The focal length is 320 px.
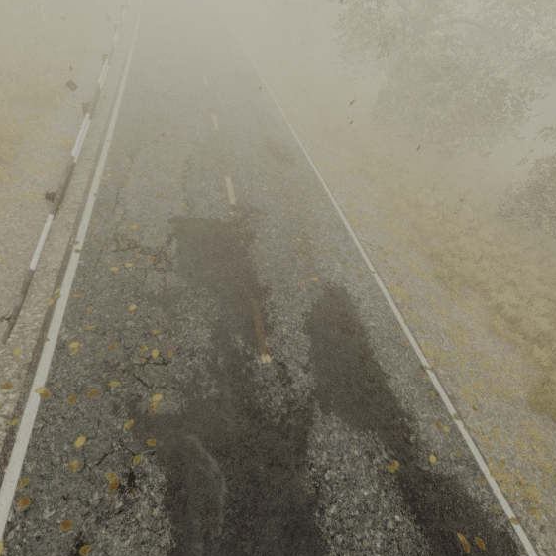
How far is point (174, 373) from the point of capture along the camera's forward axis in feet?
17.3

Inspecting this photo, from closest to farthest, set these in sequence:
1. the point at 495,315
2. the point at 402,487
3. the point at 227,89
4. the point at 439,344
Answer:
the point at 402,487 < the point at 439,344 < the point at 495,315 < the point at 227,89

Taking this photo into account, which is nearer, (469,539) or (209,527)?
(209,527)

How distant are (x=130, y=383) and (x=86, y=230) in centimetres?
402

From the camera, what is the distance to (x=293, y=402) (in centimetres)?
546

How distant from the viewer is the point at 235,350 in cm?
586

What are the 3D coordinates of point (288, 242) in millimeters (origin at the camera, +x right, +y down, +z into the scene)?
(278, -958, 8562)

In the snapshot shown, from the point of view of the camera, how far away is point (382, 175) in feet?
43.9

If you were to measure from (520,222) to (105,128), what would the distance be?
1524 centimetres

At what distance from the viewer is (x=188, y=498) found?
4155 millimetres

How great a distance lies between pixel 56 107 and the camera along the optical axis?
1093cm

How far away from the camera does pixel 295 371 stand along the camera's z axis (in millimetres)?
5899

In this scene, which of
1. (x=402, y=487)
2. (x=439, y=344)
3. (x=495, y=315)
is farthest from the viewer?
(x=495, y=315)

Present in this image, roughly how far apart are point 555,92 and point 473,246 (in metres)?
25.0

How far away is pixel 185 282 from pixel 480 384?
6713 mm

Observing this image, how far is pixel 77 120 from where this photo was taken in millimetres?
10686

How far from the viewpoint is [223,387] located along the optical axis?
5.32 meters

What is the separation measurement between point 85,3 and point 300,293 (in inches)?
997

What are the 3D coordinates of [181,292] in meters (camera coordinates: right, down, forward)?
(-1.99, 0.31, 6.47)

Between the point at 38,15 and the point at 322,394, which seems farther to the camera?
the point at 38,15

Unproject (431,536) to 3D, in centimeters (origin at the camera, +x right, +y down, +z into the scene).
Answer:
(223, 377, 465)

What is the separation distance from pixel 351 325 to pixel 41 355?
5.88 meters

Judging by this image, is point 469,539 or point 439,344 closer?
point 469,539
